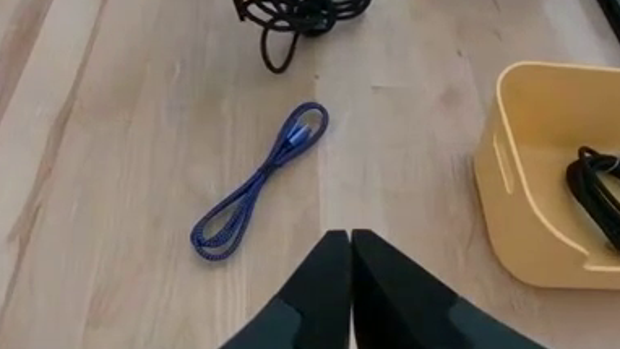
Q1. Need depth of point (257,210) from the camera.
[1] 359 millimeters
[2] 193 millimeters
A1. 1

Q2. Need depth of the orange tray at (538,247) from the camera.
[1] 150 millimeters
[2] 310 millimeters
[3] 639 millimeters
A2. 2

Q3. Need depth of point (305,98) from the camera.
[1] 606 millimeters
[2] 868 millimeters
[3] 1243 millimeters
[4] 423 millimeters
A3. 4

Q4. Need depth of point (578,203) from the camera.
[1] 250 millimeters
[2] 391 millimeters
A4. 2

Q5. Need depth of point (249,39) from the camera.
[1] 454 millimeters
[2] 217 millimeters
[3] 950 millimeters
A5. 1

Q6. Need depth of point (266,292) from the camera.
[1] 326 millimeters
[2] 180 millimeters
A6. 1

